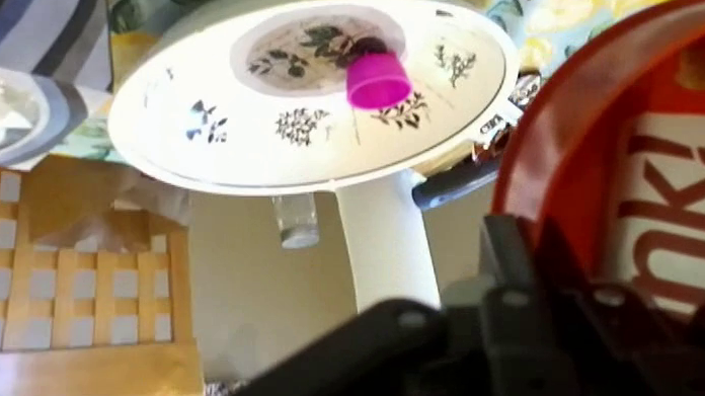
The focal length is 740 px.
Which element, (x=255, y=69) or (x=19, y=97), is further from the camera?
(x=255, y=69)

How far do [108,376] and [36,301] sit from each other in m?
0.127

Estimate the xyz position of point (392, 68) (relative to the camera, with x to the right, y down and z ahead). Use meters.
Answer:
(0.035, -0.112, 0.631)

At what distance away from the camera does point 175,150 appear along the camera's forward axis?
2.163ft

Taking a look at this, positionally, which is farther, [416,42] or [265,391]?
[416,42]

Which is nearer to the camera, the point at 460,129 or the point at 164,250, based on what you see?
the point at 460,129

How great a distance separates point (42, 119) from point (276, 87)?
28.8 cm

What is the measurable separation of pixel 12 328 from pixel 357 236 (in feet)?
1.496

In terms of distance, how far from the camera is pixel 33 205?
983 mm

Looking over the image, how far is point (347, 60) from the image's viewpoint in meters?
0.651

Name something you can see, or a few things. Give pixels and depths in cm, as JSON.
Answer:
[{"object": "white box", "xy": [699, 206], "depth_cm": 16.4}, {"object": "pink cup", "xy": [379, 84], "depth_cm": 64.1}, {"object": "white oval bowl", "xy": [269, 163], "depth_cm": 70.3}]

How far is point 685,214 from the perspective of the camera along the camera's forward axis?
16.5 cm

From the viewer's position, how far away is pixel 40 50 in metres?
0.387

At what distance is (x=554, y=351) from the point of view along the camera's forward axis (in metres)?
0.099

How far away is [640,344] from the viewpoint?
10.6 cm

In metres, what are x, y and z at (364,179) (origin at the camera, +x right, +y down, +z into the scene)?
(0.011, -0.017, 0.684)

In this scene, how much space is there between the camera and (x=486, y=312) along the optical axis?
11.7 cm

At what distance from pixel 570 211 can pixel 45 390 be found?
0.850 metres
